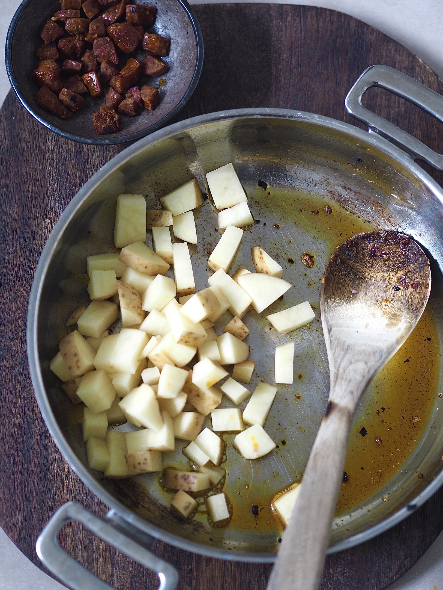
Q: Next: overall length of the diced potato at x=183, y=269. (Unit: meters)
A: I make the diced potato at x=183, y=269 about 0.032m.
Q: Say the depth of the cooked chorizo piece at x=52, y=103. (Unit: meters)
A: It's roughly 0.408m from the lens.
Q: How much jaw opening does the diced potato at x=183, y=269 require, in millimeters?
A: About 11mm across.
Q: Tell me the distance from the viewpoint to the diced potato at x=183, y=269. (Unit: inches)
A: The diced potato at x=183, y=269 sits about 16.2in away.
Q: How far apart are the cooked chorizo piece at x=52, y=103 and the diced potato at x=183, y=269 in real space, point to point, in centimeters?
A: Roughly 12.9cm in a straight line.
